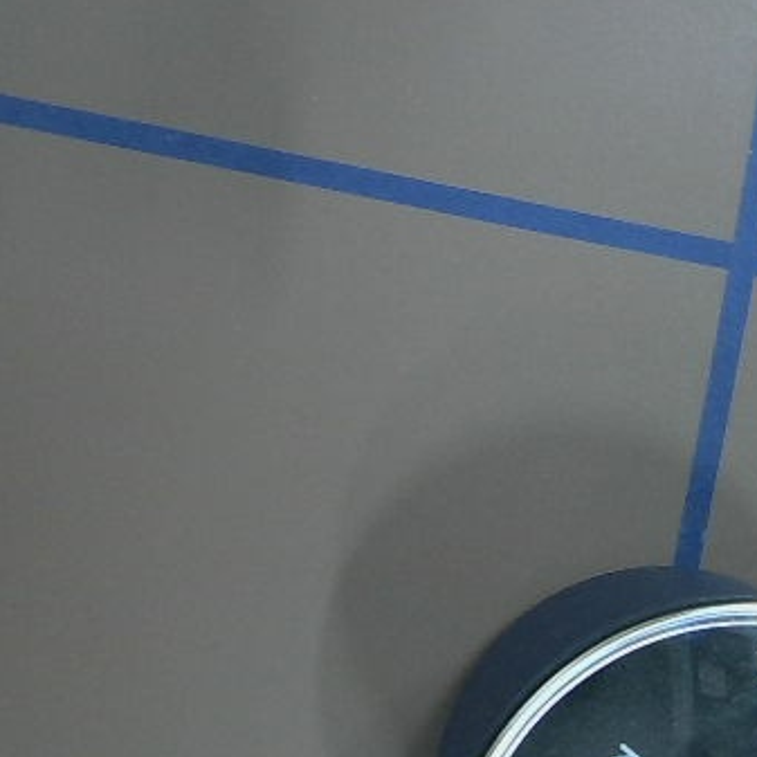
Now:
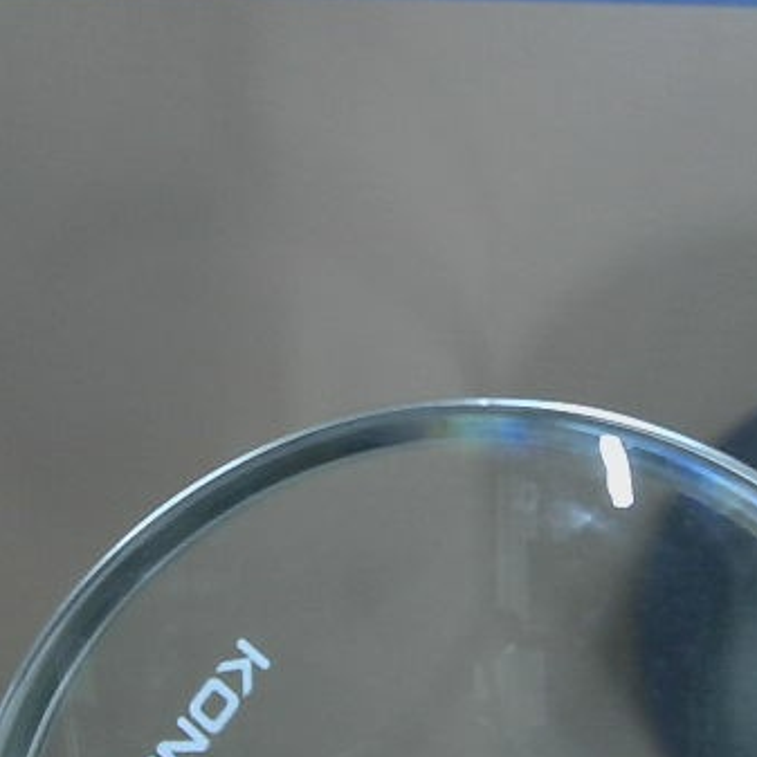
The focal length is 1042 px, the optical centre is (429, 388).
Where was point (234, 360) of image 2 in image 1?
[149, 464]
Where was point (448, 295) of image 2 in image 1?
[336, 441]
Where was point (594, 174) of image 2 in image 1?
[475, 363]
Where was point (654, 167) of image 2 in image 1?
[526, 366]
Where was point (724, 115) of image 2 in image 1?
[591, 334]
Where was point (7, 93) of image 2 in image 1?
[1, 210]
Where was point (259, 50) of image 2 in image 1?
[217, 212]
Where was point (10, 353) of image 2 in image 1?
out of view
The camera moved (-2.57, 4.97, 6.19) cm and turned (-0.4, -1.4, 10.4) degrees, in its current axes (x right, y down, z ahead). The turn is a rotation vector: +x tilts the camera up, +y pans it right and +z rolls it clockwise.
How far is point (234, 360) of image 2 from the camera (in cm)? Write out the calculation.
In image 1: (149, 464)
Lens distortion: small
With the camera's turn undone = (149, 464) rotated by (0.4, 1.4, -10.4) degrees = (194, 503)
Shift in y = 503 − 360 = 143 px
Pixels from centre = 503 − 388 = 115 px
Depth = (focal length × move down − pixels from centre × move ahead) ÷ shift = (1042 × 4.97 − 115 × 6.19) ÷ 143 = (5178.74 − 711.85) ÷ 143 = 4466.89 ÷ 143 = 31.2 cm
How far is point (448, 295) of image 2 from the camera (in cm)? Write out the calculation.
In image 1: (336, 441)
Lens distortion: small
With the camera's turn undone = (336, 441) rotated by (0.4, 1.4, -10.4) degrees = (372, 447)
Shift in y = 447 − 295 = 152 px
Pixels from centre = 447 − 388 = 59 px
Depth = (focal length × move down − pixels from centre × move ahead) ÷ shift = (1042 × 4.97 − 59 × 6.19) ÷ 152 = (5178.74 − 365.21) ÷ 152 = 4813.53 ÷ 152 = 31.7 cm
